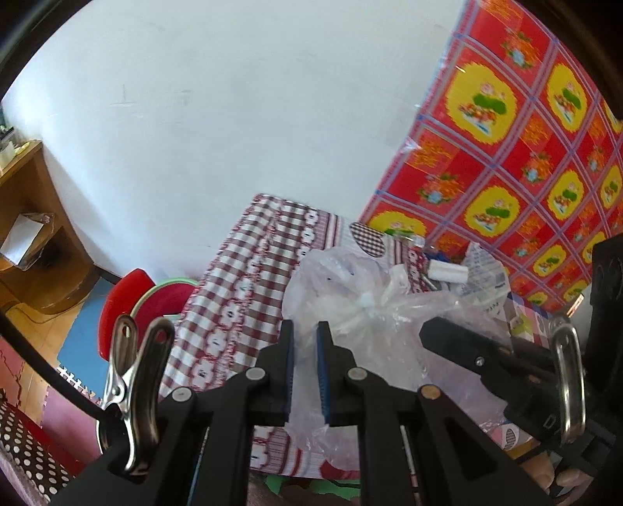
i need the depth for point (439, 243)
420 millimetres
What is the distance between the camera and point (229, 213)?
467 millimetres
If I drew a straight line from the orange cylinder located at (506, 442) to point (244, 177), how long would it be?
I can't tell, because I don't see any orange cylinder.
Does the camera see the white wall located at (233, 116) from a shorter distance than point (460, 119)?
no
